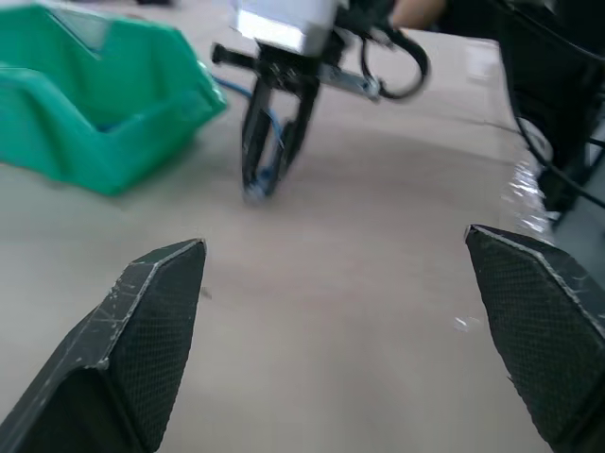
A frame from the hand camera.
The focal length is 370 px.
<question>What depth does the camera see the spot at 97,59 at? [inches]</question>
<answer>11.6 inches.</answer>
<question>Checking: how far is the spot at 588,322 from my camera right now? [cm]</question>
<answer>About 5.8 centimeters from the camera.</answer>
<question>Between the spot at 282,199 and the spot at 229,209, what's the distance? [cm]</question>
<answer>roughly 3.3 centimeters</answer>
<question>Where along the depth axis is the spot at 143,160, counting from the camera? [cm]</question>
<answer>Roughly 23.3 centimeters.</answer>
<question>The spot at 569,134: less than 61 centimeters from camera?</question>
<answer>no</answer>
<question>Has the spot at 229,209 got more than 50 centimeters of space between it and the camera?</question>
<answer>no</answer>
